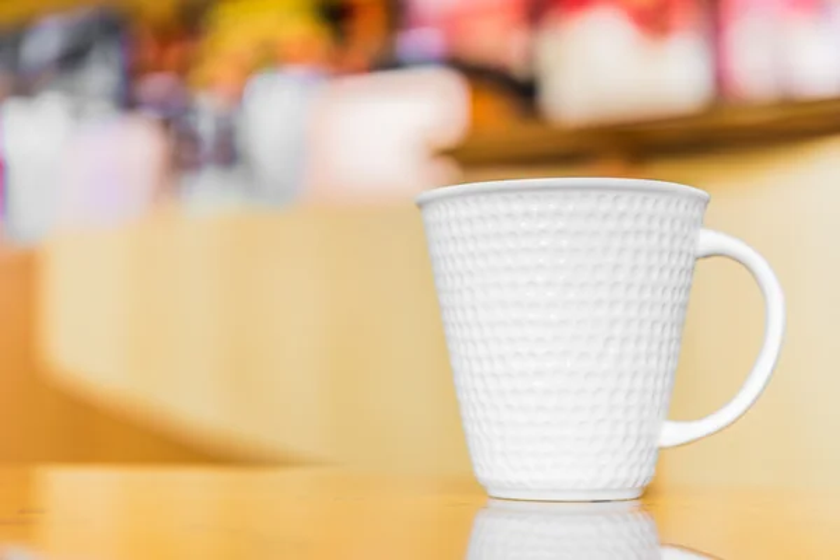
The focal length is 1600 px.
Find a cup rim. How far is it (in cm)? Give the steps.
Pixel: (557, 185)
Edge pixels: (415, 199), (703, 191)
Apparent size = sqrt((703 - 415)^2 + (199 - 191)^2) = 288 px
Real size: about 9.4 cm
Distance from the camera = focal length * real size / apparent size = 1600 * 9.4 / 288 = 52.2 cm
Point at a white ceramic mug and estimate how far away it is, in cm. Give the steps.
Pixel: (577, 326)
Edge pixels: (563, 181), (594, 497)
Apparent size = sqrt((594 - 563)^2 + (497 - 181)^2) = 318 px
Real size: about 10.5 cm
Distance from the camera = focal length * real size / apparent size = 1600 * 10.5 / 318 = 52.8 cm
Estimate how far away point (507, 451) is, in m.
0.53
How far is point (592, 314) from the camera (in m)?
0.53
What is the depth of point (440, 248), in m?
0.54
